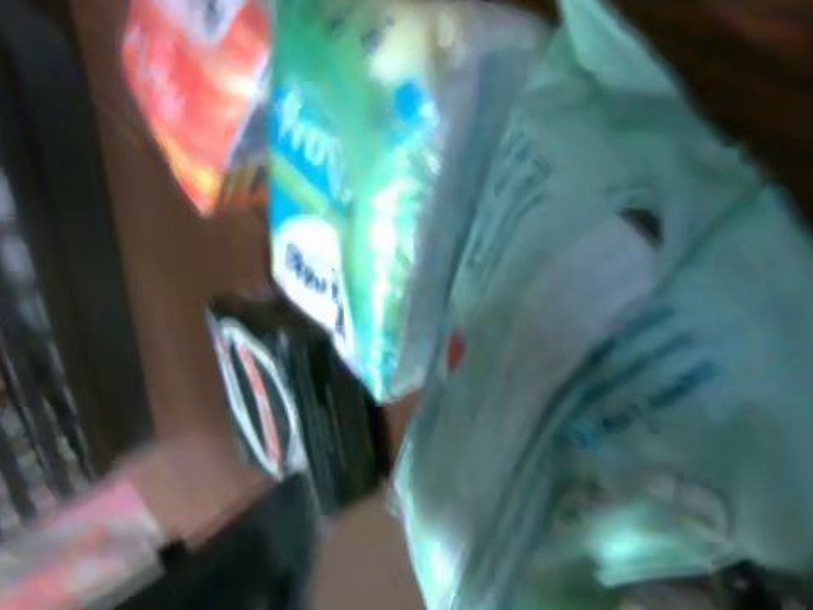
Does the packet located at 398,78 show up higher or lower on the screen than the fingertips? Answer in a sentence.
In the frame, the packet located at 398,78 appears higher than the fingertips.
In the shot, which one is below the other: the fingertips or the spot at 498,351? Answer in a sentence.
In the shot, the fingertips are below the spot at 498,351.
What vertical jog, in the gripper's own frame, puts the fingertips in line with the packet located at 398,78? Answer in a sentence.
The up/down move of the end effector in its own frame that lines it up with the packet located at 398,78 is 6.8 centimeters up.
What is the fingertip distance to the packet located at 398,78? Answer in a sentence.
The distance from the fingertips to the packet located at 398,78 is 7.0 centimeters.
